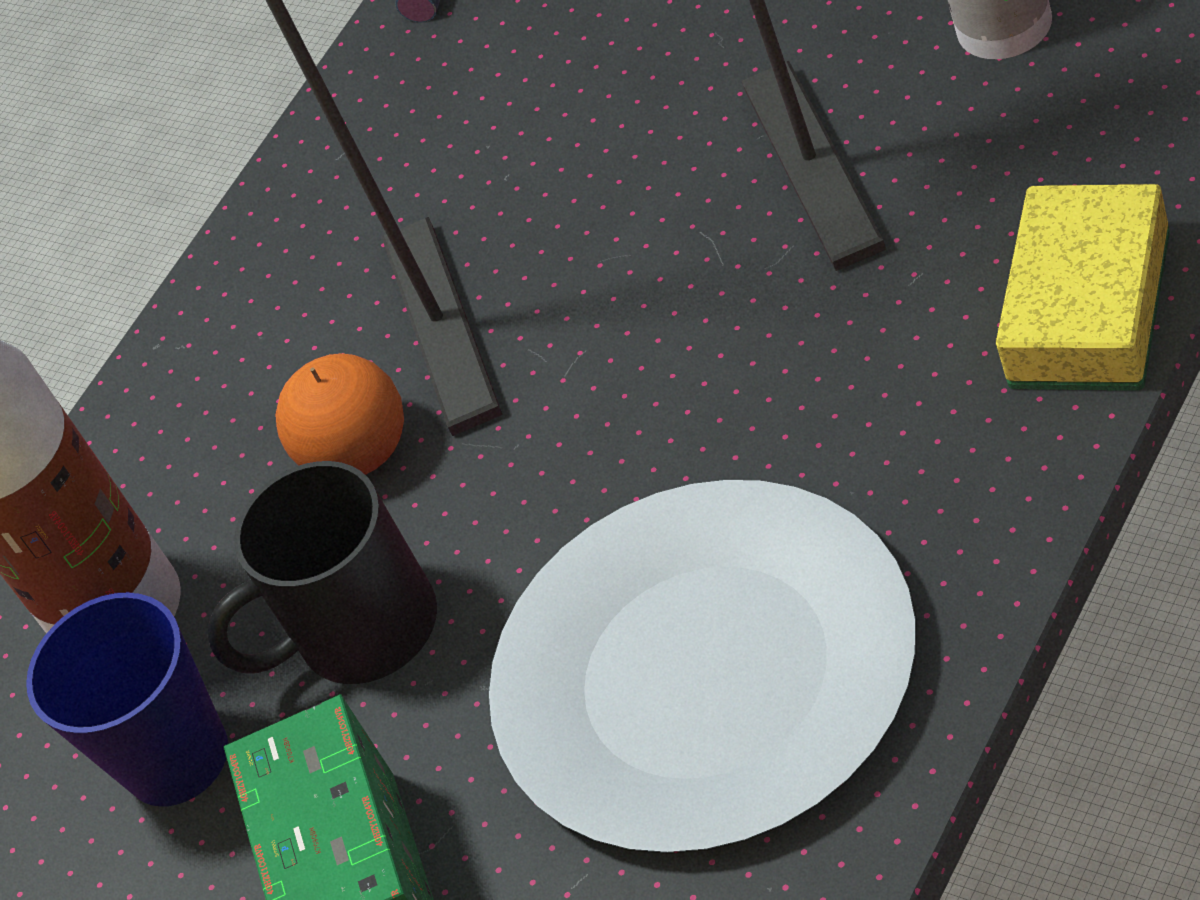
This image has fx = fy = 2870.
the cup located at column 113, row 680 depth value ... 1.48 m
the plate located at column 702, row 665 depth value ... 1.43 m
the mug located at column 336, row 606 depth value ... 1.44 m
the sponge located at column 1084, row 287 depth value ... 1.46 m
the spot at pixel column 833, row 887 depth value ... 1.34 m
